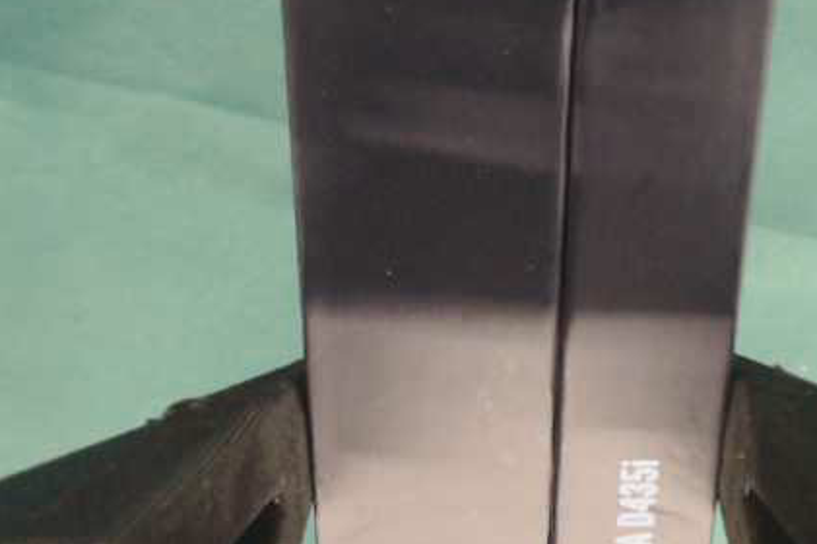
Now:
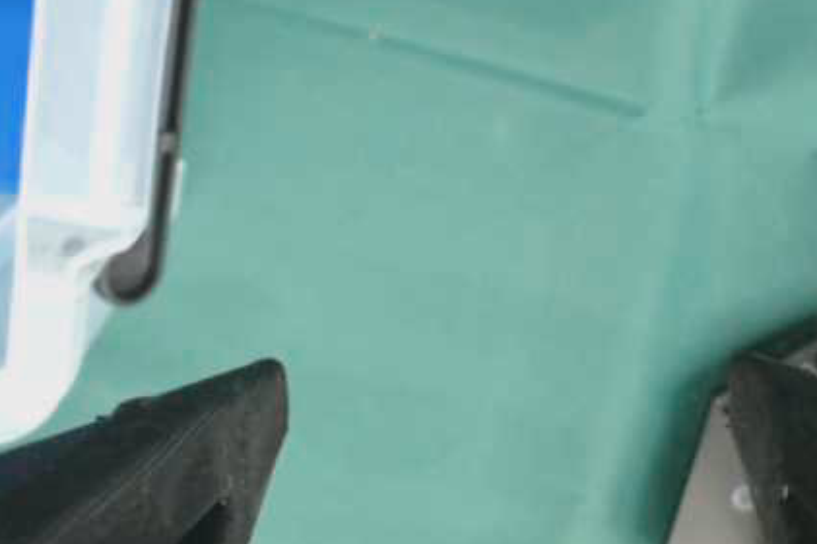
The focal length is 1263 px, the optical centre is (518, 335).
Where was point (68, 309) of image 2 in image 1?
out of view
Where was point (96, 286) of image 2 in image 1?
out of view
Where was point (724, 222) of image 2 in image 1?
out of view
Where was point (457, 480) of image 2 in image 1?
out of view
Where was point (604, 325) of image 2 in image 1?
out of view
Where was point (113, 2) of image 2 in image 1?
out of view
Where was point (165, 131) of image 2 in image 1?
out of view
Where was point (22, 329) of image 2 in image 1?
out of view
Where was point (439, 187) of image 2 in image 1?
out of view
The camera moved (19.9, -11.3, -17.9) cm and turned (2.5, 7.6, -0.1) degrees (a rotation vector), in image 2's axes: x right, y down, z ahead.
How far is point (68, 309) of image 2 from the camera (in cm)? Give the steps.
Match in image 1: out of view, so can't triangulate
Depth ≈ 28.5 cm
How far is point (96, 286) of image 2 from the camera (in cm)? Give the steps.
Match in image 1: out of view, so can't triangulate
Depth ≈ 33.2 cm
